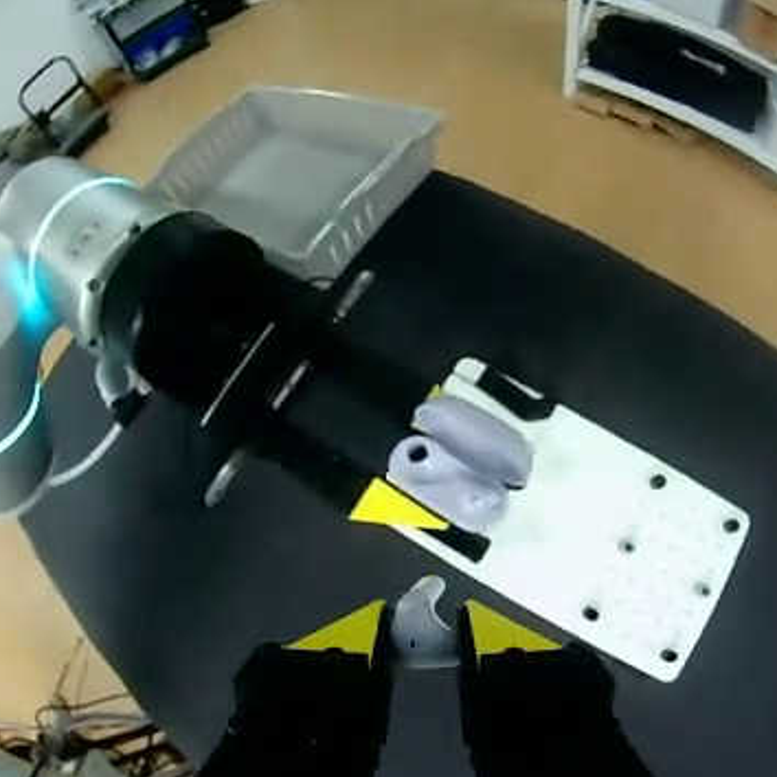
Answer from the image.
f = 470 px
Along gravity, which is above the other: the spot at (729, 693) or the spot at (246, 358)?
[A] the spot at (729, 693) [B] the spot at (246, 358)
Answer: B
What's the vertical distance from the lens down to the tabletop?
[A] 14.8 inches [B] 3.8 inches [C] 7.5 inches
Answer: A
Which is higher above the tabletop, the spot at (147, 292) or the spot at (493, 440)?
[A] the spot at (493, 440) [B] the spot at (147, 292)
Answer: B
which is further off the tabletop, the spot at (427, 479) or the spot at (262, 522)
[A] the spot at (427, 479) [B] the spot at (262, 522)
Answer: A
